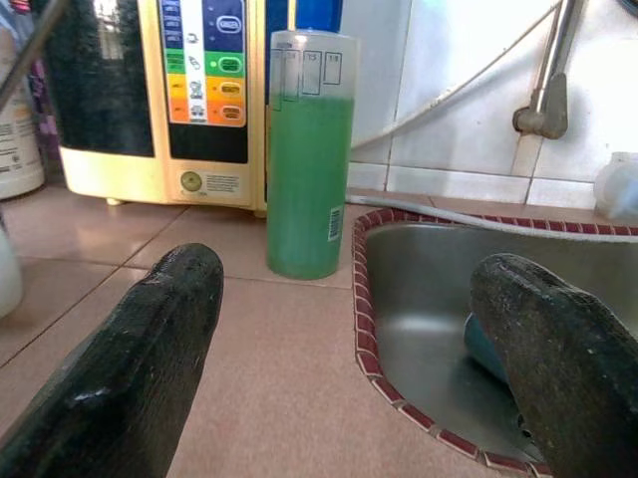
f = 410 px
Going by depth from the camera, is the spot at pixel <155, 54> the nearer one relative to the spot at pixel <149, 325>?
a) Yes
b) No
b)

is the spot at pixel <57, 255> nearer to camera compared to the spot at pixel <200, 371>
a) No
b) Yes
a)

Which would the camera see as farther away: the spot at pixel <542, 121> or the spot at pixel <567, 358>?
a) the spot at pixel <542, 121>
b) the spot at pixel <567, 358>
a)

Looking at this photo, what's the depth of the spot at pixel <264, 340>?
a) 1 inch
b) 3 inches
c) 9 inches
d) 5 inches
c)

